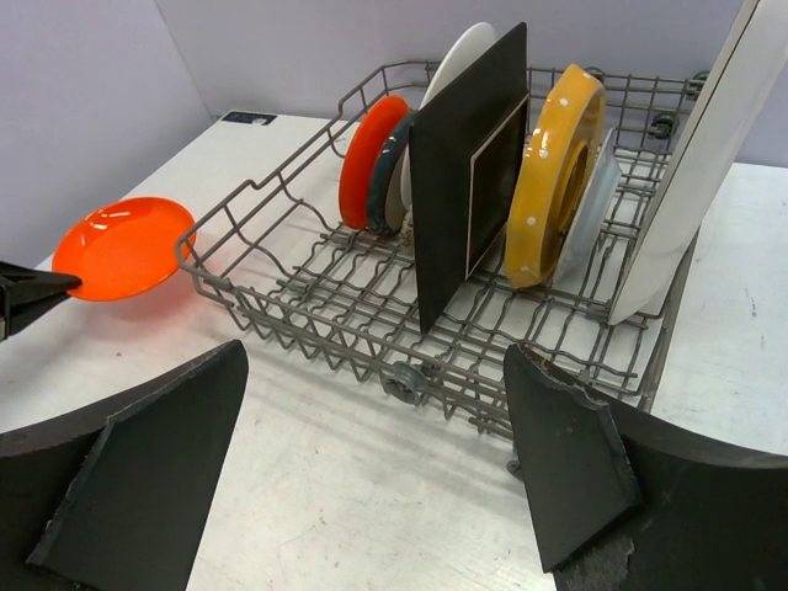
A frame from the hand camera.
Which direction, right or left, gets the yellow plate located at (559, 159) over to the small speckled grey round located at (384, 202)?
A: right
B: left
B

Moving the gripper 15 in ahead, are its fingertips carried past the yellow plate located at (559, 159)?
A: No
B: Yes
B

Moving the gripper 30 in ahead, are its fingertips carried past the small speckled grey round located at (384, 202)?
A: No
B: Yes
B

